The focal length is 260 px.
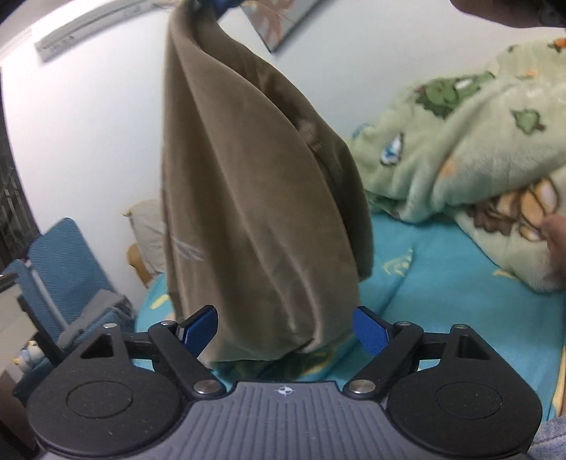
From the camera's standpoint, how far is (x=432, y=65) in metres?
0.61

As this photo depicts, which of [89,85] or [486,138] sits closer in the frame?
[486,138]

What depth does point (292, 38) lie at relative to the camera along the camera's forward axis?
97.2cm

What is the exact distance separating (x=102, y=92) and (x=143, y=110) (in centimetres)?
31.0

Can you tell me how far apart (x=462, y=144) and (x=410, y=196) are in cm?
14.4

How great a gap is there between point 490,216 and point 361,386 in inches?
15.34

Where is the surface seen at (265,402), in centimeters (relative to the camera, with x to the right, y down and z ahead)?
(-0.5, 3.7, 5.4)

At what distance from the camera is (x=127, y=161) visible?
1175 millimetres

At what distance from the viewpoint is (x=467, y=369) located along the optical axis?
0.06 m

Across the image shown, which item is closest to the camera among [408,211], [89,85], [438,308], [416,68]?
[438,308]

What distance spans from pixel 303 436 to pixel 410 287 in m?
0.32

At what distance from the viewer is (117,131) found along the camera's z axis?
112.5cm

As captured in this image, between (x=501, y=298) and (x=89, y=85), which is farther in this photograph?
(x=89, y=85)

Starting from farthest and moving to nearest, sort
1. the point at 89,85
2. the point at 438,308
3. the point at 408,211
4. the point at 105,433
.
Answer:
1. the point at 89,85
2. the point at 408,211
3. the point at 438,308
4. the point at 105,433

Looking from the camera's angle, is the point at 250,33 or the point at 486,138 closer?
the point at 486,138

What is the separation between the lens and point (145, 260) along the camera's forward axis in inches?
43.53

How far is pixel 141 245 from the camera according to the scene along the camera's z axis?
1.10 m

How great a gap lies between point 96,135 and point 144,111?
0.30m

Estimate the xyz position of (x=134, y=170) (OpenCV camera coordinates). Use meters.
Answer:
(-0.801, -0.404, 1.196)

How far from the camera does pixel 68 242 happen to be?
1.06m

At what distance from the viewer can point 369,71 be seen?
2.670ft

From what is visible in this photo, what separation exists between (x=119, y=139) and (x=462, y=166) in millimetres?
1493

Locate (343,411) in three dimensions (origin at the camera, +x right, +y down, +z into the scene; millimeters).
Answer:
(13, 38, 51)
